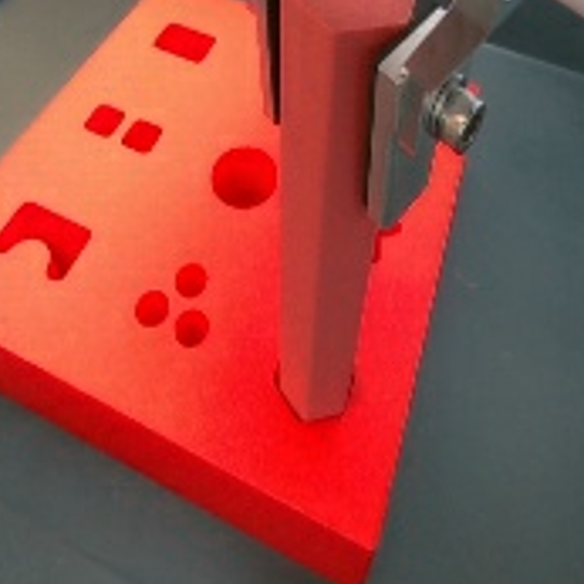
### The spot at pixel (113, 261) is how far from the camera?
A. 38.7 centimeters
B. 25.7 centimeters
B

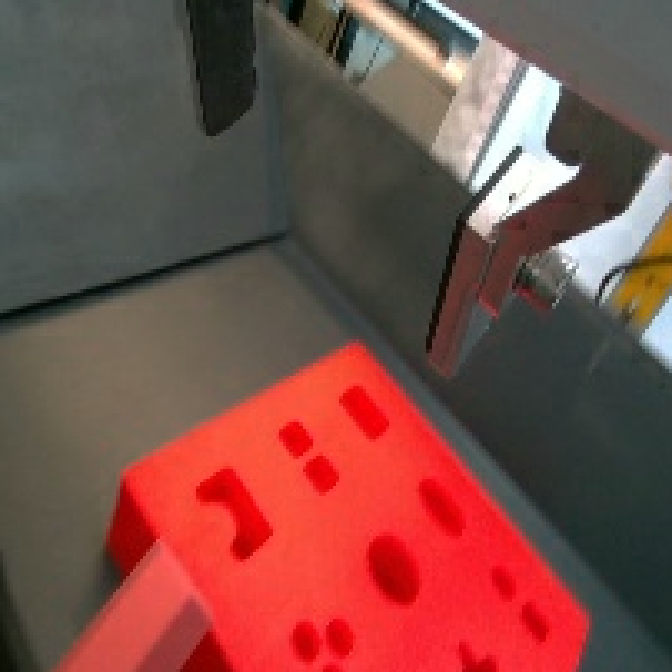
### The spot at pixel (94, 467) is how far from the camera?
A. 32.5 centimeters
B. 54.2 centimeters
A

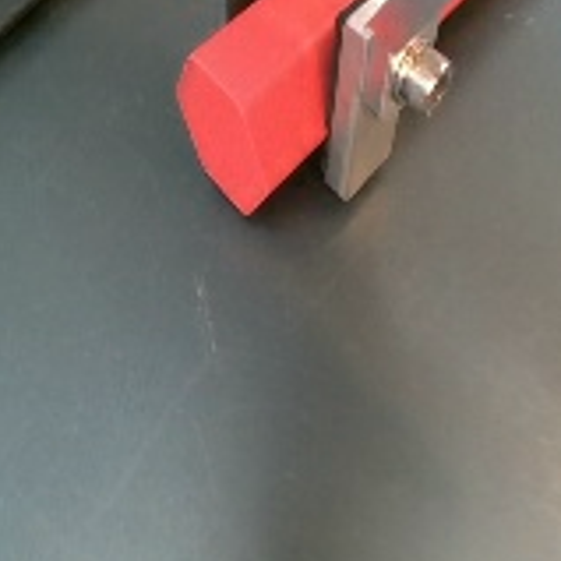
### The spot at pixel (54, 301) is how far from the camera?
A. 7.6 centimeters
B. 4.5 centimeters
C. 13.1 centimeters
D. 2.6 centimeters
C

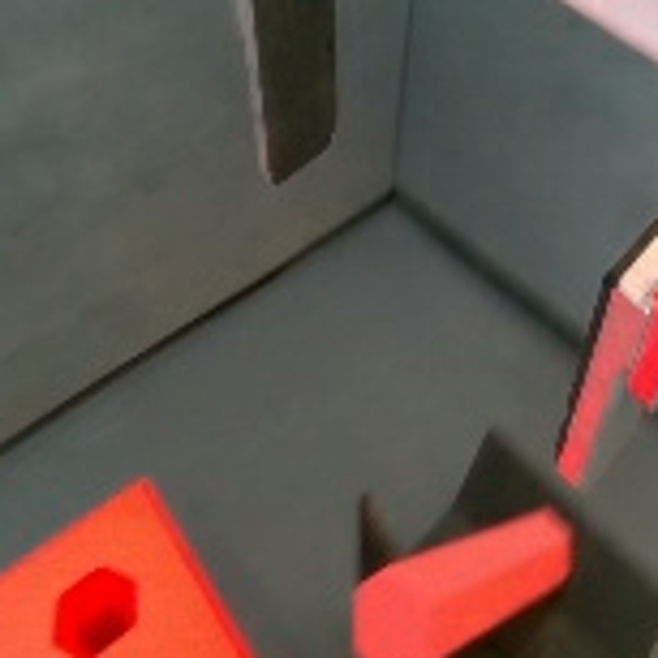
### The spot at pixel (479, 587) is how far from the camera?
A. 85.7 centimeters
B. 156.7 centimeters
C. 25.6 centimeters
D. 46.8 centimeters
C

